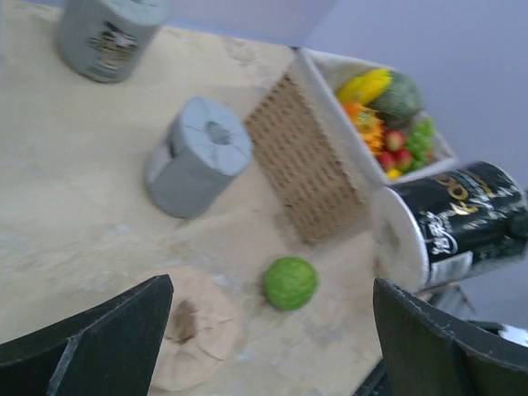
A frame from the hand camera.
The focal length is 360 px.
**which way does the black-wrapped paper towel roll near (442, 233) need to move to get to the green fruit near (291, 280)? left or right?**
Left.

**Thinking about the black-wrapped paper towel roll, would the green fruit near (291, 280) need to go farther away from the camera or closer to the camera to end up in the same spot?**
Closer.

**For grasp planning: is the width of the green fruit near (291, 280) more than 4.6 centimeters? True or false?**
True.

